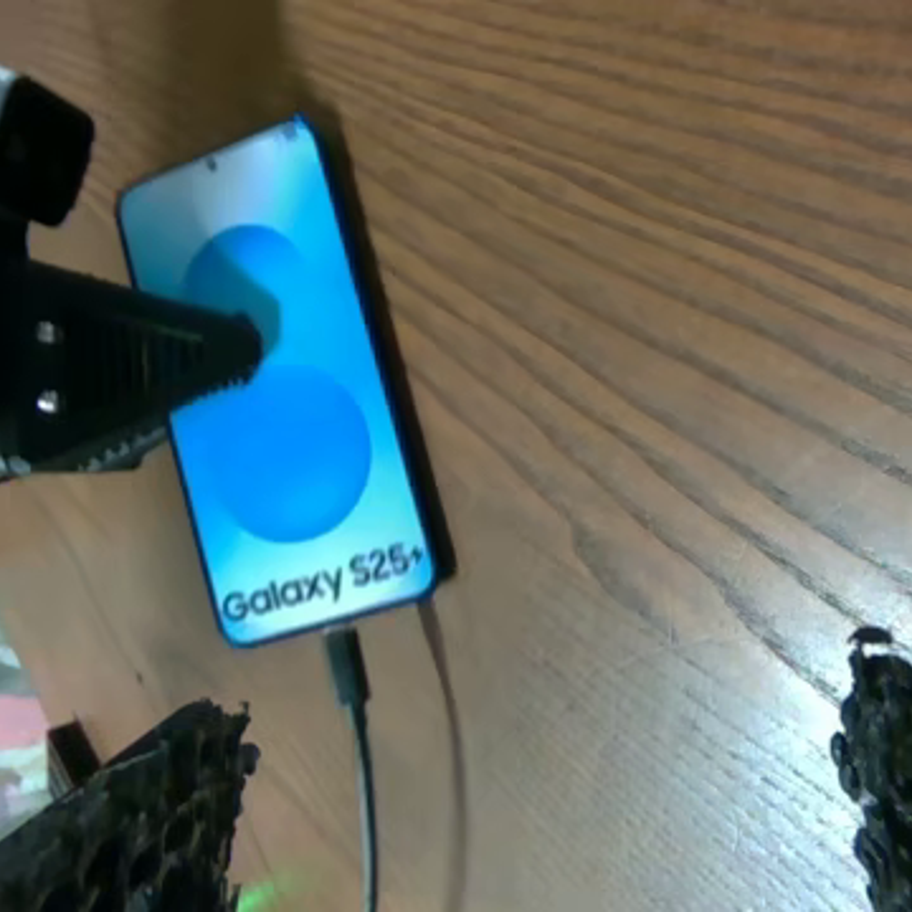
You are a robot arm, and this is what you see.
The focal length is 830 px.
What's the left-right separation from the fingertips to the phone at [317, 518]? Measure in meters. 0.062 meters to the left
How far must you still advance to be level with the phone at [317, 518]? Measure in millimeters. Roughly 156 millimeters
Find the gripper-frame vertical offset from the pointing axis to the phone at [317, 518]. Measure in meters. 0.056 meters down
